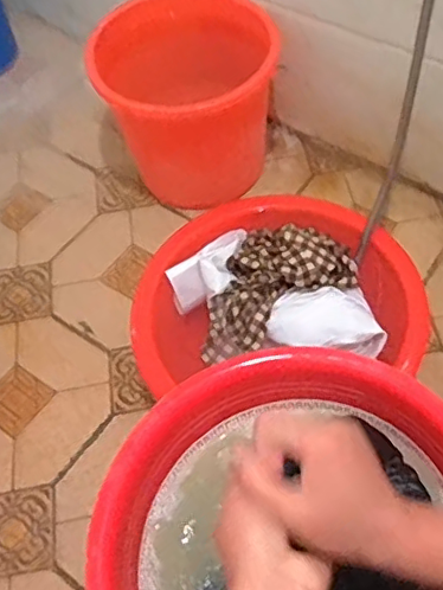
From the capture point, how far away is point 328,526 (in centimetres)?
41.8

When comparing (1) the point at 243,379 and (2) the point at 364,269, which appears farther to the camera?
(2) the point at 364,269

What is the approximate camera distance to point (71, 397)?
3.573ft

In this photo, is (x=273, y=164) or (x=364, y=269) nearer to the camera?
(x=364, y=269)

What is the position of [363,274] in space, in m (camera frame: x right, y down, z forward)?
(0.228, -0.033, 1.046)

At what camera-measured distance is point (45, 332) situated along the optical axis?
115.4cm

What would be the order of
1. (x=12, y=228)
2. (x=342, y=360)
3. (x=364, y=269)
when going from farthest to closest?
(x=12, y=228) → (x=364, y=269) → (x=342, y=360)

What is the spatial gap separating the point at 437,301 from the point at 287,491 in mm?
776

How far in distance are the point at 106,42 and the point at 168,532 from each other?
0.764m

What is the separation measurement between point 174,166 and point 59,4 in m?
0.614

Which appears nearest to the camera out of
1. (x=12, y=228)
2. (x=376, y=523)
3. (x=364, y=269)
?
(x=376, y=523)

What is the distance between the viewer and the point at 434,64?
1017 mm

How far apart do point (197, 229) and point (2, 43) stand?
2.567 feet

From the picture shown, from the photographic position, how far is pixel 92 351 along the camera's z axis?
1.130 metres

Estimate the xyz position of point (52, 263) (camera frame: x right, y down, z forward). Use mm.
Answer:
(-302, -58, 1236)

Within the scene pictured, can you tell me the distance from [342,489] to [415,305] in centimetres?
62.6

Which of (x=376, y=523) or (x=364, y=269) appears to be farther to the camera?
(x=364, y=269)

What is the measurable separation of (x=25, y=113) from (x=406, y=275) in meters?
0.909

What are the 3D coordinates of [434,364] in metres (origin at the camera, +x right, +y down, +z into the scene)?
(0.339, 0.109, 1.035)

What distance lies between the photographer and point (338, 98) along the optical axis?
1.198 metres

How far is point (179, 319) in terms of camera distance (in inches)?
39.16

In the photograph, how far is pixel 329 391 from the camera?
660 millimetres

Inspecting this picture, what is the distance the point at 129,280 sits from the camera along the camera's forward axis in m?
1.202
